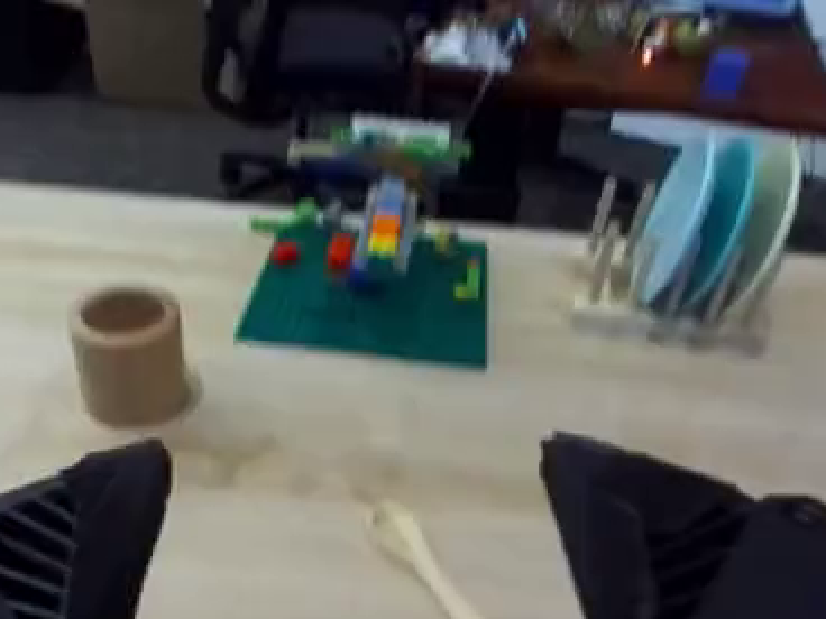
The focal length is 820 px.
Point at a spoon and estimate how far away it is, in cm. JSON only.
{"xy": [443, 588], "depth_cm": 37.6}
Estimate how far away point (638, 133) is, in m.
3.000
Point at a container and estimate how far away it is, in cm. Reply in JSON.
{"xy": [126, 355], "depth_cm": 42.3}
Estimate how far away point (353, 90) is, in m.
2.018
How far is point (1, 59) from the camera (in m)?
3.126
